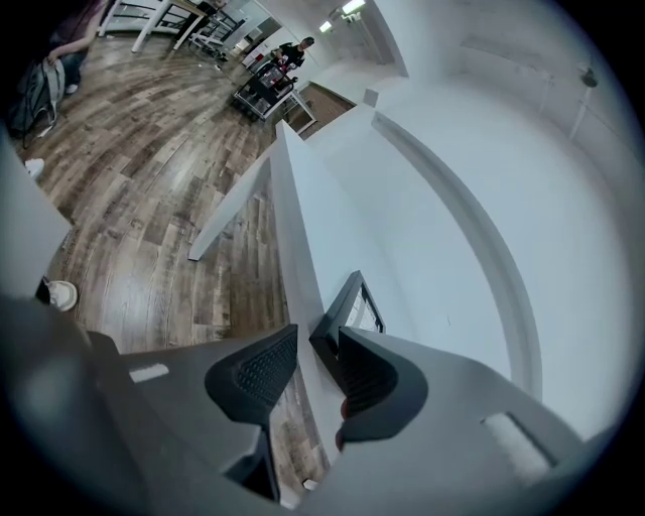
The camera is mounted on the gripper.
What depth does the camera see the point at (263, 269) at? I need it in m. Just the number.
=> 1.009
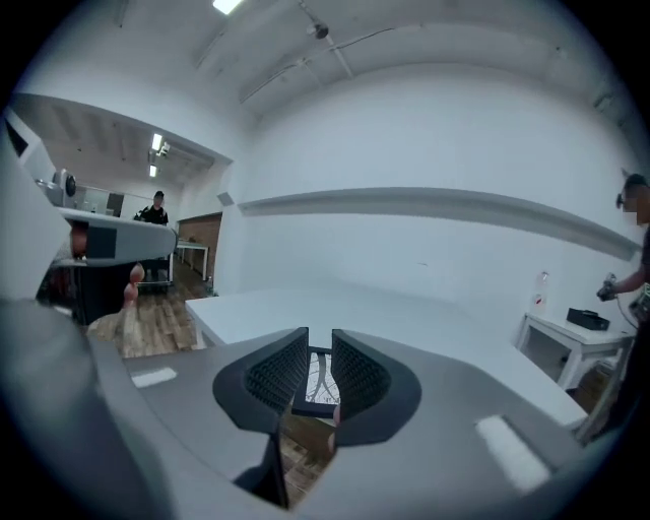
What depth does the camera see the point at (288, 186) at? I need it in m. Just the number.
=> 1.391
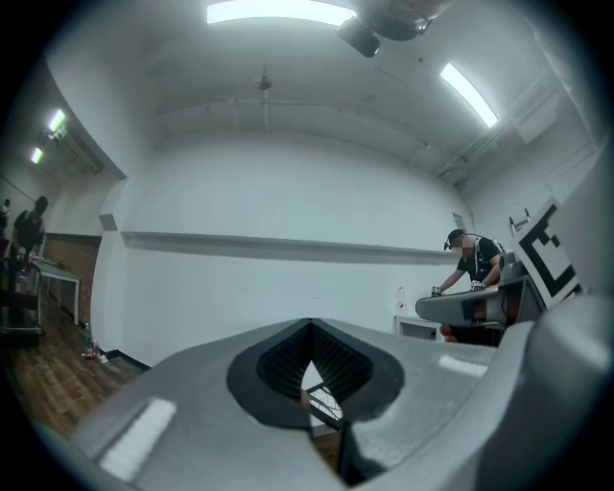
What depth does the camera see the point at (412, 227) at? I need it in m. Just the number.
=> 1.445
